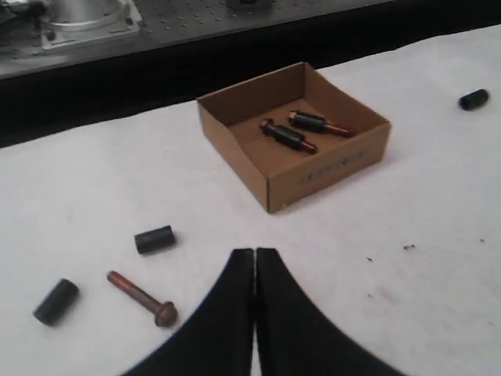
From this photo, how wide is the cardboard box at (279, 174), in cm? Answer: Approx. 15.7 centimeters
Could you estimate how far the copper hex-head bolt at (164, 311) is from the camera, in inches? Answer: Approx. 11.5 inches
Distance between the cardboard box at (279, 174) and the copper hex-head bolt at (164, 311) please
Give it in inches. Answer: Approx. 5.9 inches
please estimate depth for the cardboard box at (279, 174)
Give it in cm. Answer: Approx. 35.1 centimeters
